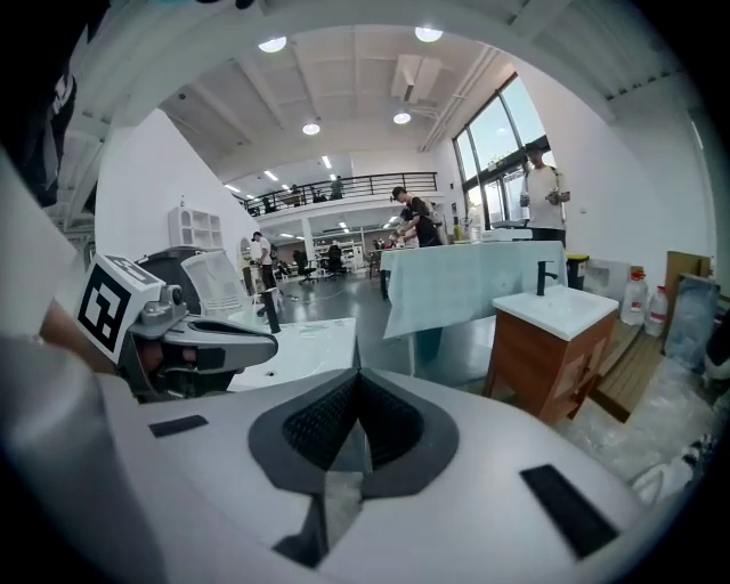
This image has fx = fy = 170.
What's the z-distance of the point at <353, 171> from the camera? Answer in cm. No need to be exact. 531 cm.
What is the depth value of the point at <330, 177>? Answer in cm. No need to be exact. 559 cm.
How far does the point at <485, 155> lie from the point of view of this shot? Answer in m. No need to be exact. 3.22 m.
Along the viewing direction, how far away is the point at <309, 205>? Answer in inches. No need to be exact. 220 in.
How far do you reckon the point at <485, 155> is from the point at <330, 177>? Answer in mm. 4991 mm.
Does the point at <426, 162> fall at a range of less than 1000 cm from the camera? Yes.
